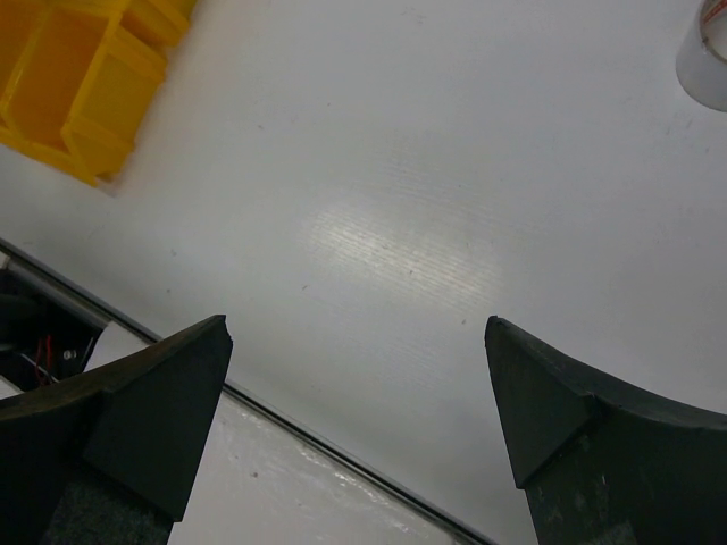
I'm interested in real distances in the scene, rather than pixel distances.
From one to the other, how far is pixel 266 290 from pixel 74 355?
0.807 ft

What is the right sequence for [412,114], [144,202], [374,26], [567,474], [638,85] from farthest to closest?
[144,202]
[374,26]
[412,114]
[638,85]
[567,474]

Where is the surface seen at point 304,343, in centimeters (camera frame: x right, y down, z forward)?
(-6.1, 6.6, 39.7)

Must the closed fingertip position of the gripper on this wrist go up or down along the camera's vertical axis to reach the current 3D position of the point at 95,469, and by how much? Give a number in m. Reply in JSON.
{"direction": "down", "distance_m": 0.017}

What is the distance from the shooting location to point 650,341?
30.5 cm

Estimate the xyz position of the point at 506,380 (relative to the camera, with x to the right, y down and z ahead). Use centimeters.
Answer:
(3.8, 3.2, 12.7)

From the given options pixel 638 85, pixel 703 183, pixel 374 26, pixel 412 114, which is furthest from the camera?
pixel 374 26

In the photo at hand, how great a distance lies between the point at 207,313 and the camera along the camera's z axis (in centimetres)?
44.0

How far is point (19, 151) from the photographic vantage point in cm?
53.8

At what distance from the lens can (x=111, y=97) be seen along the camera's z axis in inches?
18.61

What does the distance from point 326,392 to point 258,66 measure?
344mm

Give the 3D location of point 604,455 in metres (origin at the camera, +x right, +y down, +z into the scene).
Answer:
(0.038, 0.031, 0.072)

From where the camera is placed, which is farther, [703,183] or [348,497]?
[348,497]

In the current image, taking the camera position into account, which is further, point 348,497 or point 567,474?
point 348,497

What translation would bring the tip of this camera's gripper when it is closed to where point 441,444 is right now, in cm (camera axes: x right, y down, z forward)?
(5.8, 11.6, 19.3)

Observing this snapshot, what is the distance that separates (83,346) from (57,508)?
0.489m

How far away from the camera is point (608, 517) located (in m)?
0.073

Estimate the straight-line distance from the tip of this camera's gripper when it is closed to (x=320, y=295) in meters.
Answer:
0.254

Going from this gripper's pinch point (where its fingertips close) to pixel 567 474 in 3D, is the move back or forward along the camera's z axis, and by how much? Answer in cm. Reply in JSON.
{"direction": "back", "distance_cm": 6.3}

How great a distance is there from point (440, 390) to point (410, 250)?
11.6 centimetres

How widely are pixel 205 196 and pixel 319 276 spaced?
0.542 ft

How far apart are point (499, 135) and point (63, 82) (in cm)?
51.0

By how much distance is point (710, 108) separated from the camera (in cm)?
31.7

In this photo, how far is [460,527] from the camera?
0.327 meters

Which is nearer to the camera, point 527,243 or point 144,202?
point 527,243

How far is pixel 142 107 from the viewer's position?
1.678ft

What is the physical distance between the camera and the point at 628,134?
1.091 ft
